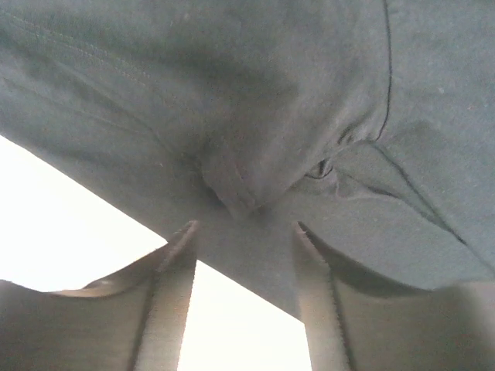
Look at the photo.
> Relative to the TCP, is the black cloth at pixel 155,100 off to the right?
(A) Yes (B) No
(B)
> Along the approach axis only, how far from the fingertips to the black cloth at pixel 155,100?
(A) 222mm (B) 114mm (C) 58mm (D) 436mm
(C)
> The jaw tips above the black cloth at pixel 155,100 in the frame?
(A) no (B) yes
(A)
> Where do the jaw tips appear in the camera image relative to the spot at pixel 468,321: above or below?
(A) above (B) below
(A)
